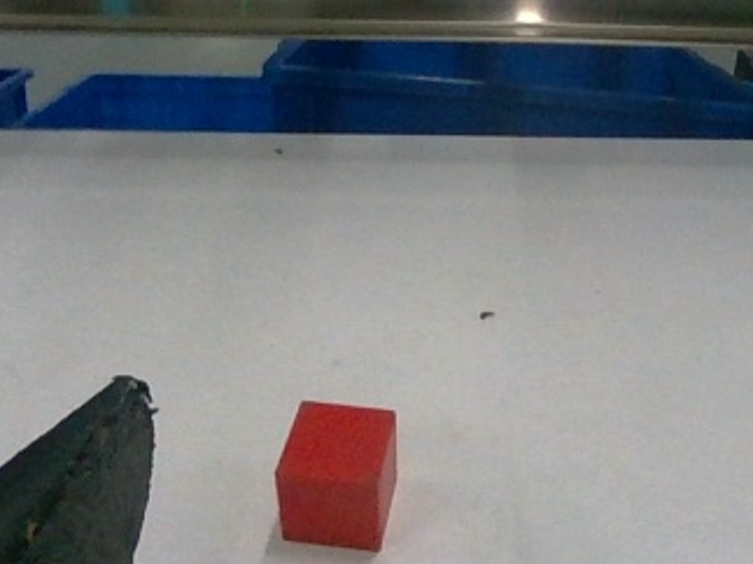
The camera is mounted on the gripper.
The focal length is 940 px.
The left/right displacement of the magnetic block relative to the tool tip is 5.2 cm left.
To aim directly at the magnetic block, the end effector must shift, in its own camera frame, down.
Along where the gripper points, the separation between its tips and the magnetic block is 14.7 cm.
